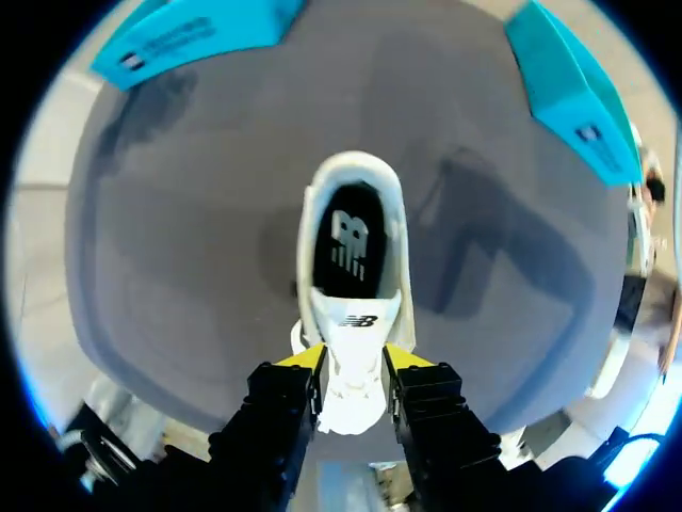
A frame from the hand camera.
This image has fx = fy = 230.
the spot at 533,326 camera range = 0.28 meters
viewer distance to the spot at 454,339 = 0.26 meters
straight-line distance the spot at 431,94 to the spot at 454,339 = 0.32 meters
